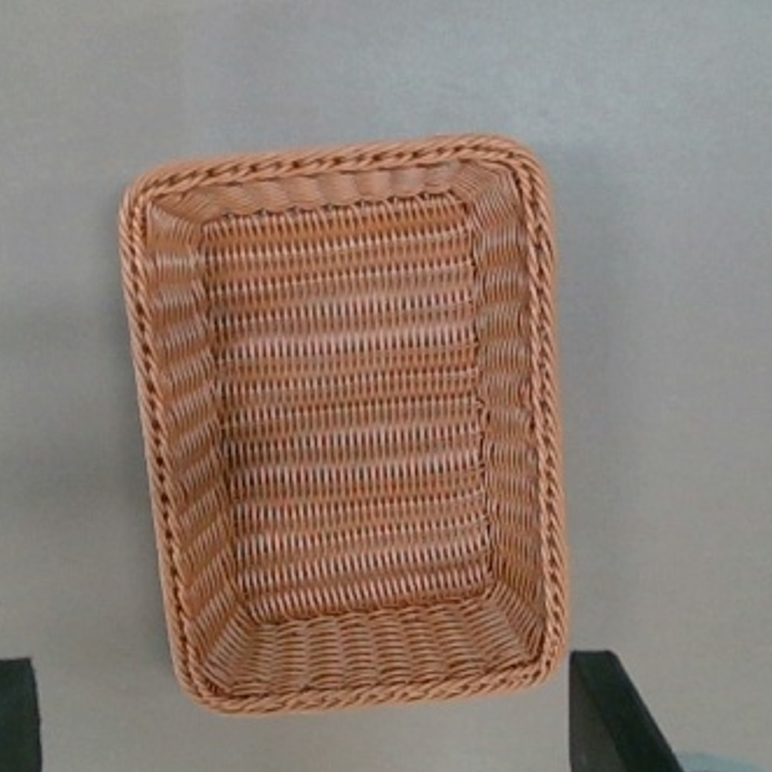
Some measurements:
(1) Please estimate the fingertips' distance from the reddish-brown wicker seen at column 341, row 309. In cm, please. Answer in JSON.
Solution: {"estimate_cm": 42.0}
